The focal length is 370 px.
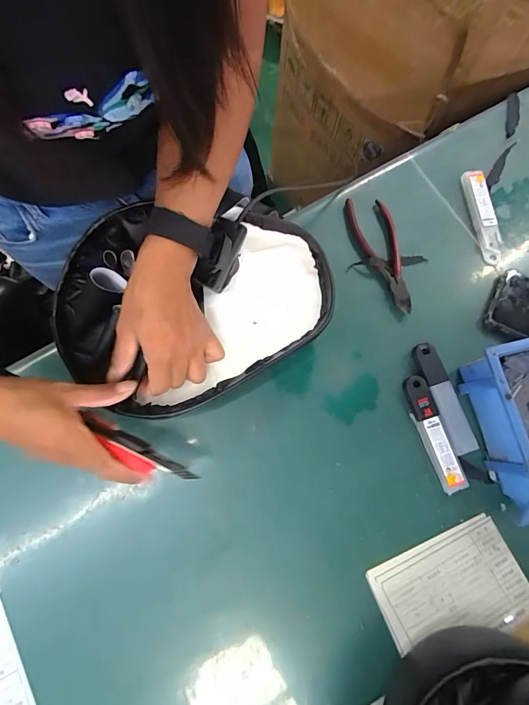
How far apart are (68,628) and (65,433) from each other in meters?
0.231

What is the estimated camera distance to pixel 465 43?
568 millimetres

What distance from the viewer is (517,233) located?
19.04 inches

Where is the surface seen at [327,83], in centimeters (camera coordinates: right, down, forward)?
(13.4, -57.4, 79.4)

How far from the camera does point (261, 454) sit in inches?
16.40

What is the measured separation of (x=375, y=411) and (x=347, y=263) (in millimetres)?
188

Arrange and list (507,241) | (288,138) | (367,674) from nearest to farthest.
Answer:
(367,674)
(507,241)
(288,138)

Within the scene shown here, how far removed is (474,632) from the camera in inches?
13.84

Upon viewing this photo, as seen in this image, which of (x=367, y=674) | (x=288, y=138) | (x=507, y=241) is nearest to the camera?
(x=367, y=674)

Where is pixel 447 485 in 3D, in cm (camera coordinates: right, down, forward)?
(20.0, 14.6, 40.7)

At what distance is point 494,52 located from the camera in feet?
1.866

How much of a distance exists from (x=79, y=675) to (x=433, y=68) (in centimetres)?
95.8

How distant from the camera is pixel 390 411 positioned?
1.409 ft

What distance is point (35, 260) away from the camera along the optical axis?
43.9 centimetres

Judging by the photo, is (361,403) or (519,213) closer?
(361,403)

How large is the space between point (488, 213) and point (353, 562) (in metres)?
0.454

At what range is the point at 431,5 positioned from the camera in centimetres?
57.6

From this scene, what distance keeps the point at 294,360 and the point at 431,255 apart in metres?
0.226

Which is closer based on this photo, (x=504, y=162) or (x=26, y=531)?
(x=26, y=531)

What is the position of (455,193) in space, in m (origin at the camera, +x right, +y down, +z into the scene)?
(0.254, -0.213, 0.496)

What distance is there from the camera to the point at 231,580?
0.382 metres

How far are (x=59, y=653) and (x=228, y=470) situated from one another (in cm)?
24.1
